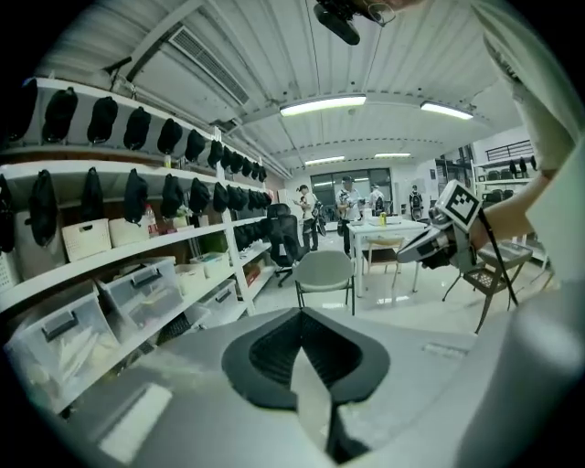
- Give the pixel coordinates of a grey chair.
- [324, 272]
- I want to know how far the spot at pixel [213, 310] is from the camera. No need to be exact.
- 95 centimetres
